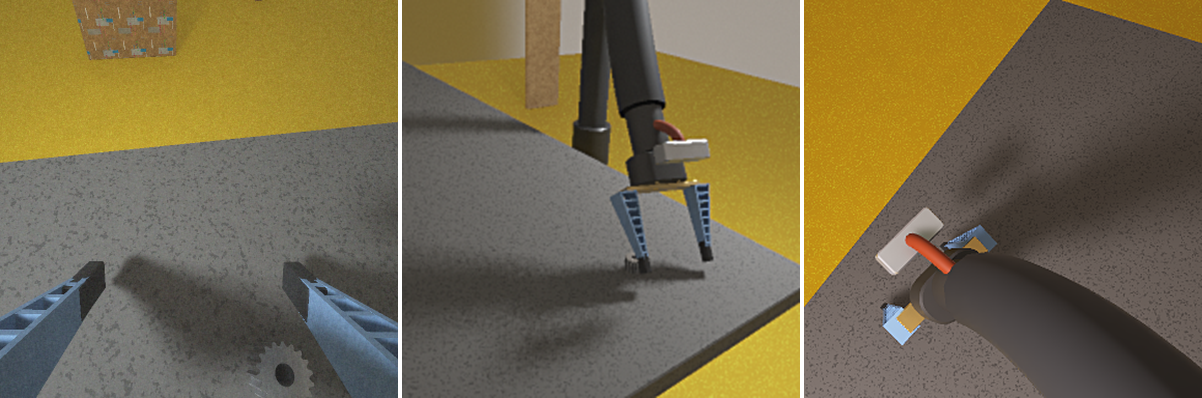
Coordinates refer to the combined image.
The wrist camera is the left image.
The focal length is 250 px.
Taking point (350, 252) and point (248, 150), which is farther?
point (248, 150)

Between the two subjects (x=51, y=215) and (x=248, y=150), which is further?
(x=248, y=150)

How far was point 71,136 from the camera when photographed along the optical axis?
1126 mm

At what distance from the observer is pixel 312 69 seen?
5.174ft

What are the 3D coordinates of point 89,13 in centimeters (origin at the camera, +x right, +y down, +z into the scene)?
(-56.0, -94.5, 124.4)

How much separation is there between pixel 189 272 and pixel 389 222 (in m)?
0.147

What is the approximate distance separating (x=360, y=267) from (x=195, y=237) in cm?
10.6

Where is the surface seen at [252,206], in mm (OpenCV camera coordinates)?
(37, 5, 177)

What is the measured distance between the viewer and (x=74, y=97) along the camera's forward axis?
1.262 m

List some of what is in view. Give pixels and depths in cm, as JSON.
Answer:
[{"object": "gear", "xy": [288, 371], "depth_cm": 11.8}]

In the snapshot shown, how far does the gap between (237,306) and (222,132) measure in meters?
1.157

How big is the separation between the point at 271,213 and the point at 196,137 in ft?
3.496

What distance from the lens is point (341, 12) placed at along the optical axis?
2036 mm

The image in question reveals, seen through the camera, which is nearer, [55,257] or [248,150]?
[55,257]

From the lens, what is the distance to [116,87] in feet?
4.361

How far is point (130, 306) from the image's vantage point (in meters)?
0.136

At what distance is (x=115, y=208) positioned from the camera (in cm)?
16.6

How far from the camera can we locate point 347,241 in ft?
0.558
